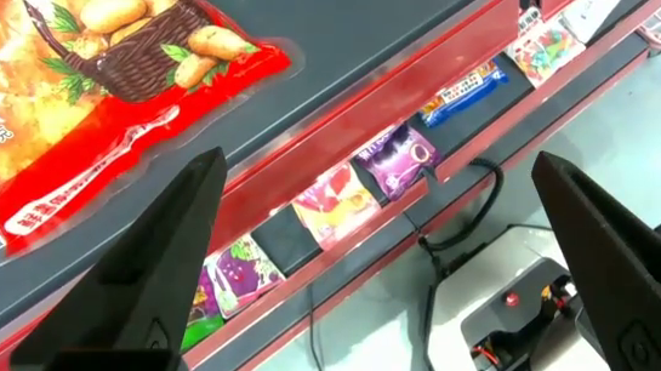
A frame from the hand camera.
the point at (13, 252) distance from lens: 218 mm
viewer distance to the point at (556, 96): 1087 mm
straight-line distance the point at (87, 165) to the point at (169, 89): 57 mm
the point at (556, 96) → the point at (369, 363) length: 891 mm
